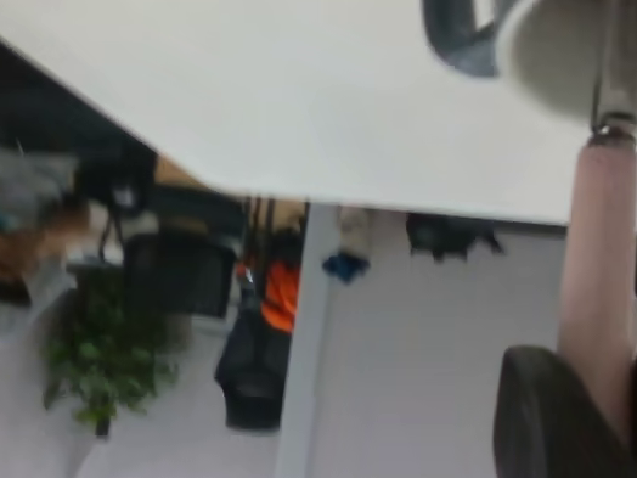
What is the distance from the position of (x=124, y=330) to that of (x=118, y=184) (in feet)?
8.991

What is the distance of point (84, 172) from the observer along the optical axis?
1497 millimetres

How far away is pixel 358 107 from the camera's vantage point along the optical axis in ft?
1.304

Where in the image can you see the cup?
(554,45)

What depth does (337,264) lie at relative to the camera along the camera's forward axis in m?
1.407

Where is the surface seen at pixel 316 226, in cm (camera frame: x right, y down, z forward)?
(-0.4, -2.4, 146.7)

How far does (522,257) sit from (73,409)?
3405mm

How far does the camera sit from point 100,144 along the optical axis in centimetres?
136.4

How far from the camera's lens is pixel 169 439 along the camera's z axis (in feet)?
12.916

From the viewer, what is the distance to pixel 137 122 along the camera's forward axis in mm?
483

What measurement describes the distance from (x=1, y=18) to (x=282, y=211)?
8.090 ft

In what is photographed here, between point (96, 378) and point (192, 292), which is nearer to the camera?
point (192, 292)

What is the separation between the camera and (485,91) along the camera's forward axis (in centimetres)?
35.3

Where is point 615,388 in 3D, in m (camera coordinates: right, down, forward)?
(0.044, 0.022, 0.113)

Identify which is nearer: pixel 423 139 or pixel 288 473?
pixel 423 139

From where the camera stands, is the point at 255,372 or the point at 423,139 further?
the point at 255,372

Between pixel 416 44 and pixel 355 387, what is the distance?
1138 millimetres

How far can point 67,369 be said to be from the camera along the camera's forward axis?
4.127 metres

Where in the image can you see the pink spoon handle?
(599, 271)
